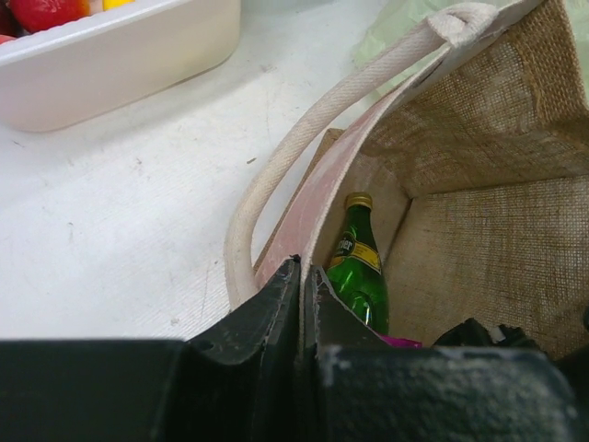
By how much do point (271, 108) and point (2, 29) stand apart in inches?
11.70

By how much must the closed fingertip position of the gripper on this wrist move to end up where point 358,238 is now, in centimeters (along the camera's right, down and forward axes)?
(6.0, -0.2, 24.2)

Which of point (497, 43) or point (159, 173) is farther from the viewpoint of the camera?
point (159, 173)

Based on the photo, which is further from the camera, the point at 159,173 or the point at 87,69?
the point at 159,173

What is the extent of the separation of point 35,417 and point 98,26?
1.235 ft

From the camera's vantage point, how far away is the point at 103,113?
18.65 inches

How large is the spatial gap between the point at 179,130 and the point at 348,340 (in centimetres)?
44.0

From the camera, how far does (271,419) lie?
7.3 cm

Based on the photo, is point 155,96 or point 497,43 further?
point 155,96

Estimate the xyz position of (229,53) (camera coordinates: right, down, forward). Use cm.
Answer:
(-7.9, -20.5, 49.4)

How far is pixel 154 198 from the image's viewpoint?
447 mm

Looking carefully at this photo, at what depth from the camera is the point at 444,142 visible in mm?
326

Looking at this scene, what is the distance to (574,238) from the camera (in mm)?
269

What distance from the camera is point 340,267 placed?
14.89 inches

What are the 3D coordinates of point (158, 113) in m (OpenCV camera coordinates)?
(-0.159, -0.126, 0.479)

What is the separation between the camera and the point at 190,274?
0.423 metres

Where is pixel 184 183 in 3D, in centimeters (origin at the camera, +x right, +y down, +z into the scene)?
(-12.2, -4.2, 45.4)

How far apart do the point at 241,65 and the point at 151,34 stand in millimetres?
144

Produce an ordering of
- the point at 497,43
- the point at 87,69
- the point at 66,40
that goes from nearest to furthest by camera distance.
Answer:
the point at 497,43 → the point at 66,40 → the point at 87,69

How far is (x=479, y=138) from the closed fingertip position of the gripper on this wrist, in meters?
0.216

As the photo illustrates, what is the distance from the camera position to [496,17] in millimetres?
173

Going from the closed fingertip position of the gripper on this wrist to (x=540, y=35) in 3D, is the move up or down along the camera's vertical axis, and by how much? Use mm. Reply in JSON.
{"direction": "up", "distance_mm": 120}

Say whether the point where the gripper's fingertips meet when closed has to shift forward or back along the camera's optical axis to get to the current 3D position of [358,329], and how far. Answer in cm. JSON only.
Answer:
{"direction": "back", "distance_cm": 6.5}

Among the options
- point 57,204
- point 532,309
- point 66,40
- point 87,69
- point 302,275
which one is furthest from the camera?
point 57,204

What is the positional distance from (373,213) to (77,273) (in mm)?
312

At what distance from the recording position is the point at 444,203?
0.382 metres

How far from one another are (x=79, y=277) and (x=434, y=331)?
358 mm
